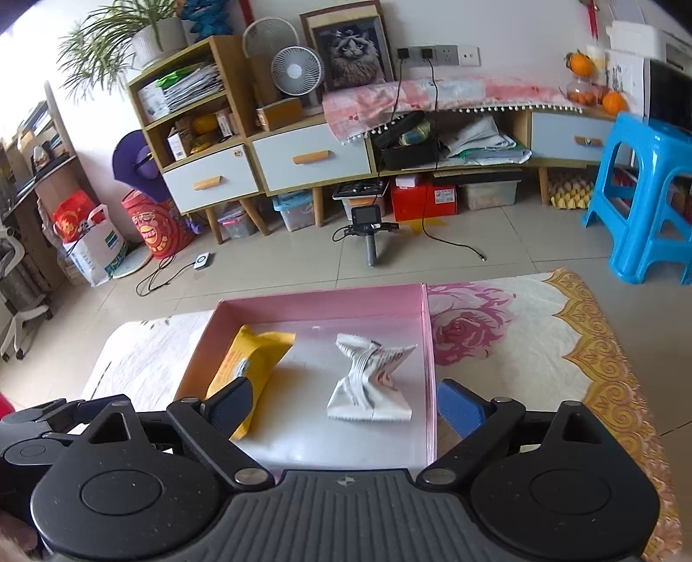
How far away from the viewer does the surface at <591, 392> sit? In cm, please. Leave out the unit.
23.7
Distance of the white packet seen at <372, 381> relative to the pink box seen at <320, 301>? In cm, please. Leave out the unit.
13.7
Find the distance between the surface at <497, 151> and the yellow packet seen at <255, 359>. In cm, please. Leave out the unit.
97.4
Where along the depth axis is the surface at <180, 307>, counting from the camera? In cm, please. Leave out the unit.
103.1
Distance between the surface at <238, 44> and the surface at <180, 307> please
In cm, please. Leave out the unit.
97.2
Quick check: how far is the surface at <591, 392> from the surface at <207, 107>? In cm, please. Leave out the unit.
138.5
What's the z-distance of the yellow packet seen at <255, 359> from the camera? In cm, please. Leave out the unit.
30.3
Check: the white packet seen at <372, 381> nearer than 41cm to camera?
Yes
